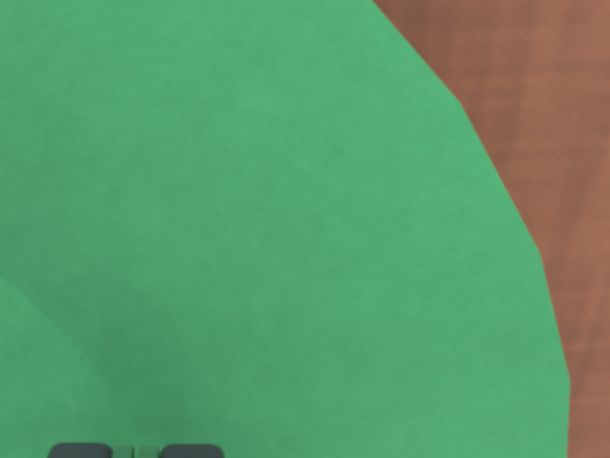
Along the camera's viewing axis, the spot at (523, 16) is 107 mm out.
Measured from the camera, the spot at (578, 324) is 140 mm away.
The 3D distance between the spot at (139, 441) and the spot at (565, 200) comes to 60 mm.
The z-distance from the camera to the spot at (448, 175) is 97 mm.
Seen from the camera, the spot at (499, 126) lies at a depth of 116 mm.
